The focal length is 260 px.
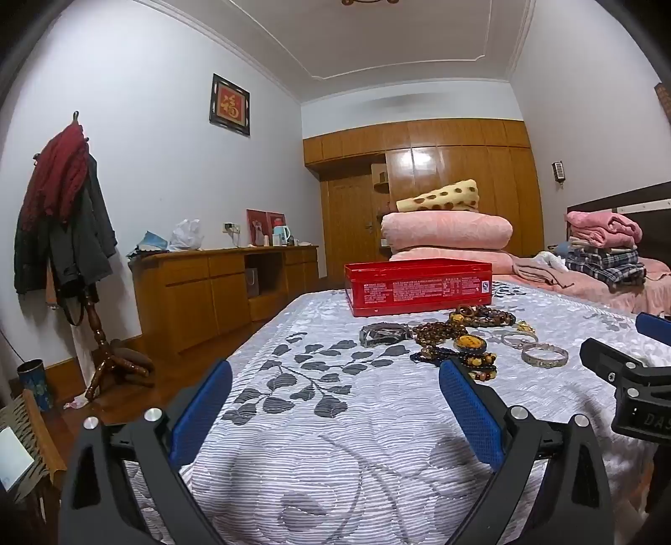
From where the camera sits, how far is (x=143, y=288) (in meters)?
1.365

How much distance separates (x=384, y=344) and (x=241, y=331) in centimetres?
173.3

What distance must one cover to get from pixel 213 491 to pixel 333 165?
431.6 cm

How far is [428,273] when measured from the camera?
37.1 centimetres

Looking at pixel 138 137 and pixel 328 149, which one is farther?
pixel 328 149

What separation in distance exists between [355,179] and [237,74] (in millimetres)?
2517

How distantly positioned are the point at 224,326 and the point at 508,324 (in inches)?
70.57

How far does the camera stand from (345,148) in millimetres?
3540

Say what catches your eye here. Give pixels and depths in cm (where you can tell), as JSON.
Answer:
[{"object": "watch", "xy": [385, 333], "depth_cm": 26.1}, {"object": "yellow pendant", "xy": [471, 344], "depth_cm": 21.8}, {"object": "coat rack", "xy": [96, 324]}, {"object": "silver bangle", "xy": [544, 355]}, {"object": "wooden cabinet", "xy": [222, 289], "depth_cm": 171.8}]

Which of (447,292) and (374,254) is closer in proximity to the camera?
(447,292)

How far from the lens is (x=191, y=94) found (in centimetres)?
166.2

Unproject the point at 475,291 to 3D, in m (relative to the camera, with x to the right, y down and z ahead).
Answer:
(0.227, 0.009, 0.377)

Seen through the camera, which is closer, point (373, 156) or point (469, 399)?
point (469, 399)

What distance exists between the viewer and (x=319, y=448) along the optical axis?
0.113m

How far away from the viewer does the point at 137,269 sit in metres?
1.365

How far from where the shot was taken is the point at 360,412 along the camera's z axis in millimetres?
145

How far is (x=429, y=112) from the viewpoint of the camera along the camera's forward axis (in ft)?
9.902

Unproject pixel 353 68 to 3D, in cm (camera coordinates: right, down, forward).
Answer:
(25.6, -315.9, 276.0)
